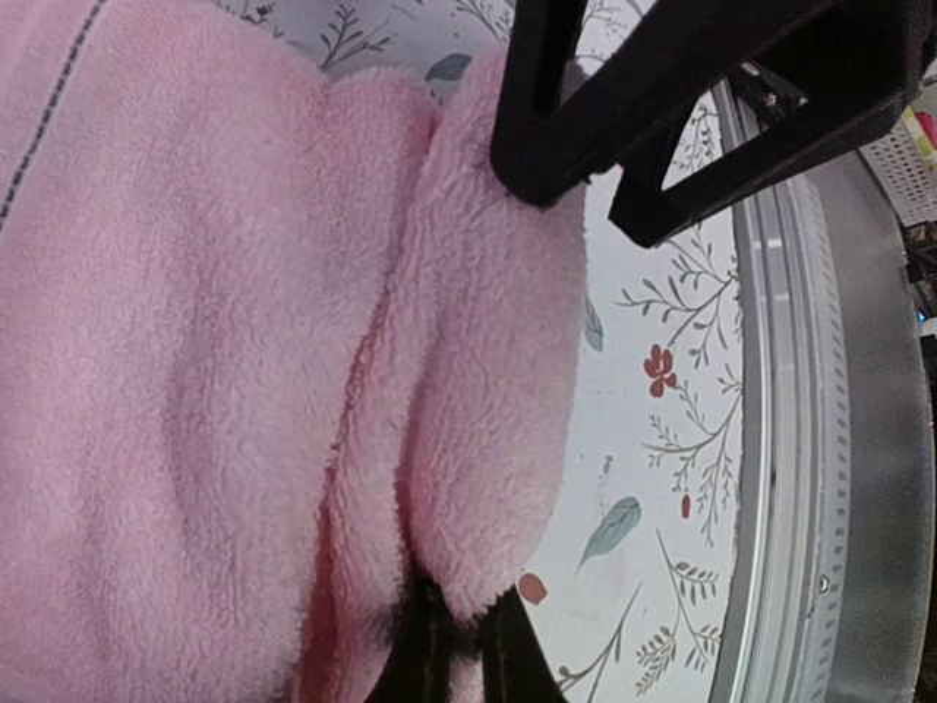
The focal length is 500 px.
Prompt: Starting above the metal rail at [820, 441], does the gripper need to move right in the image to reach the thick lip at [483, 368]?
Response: no

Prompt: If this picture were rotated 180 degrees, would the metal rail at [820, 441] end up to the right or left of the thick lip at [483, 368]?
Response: left

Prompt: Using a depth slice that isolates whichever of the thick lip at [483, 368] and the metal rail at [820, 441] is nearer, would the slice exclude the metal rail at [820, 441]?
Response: yes

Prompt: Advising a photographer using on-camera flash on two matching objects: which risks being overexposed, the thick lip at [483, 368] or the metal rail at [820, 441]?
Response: the thick lip

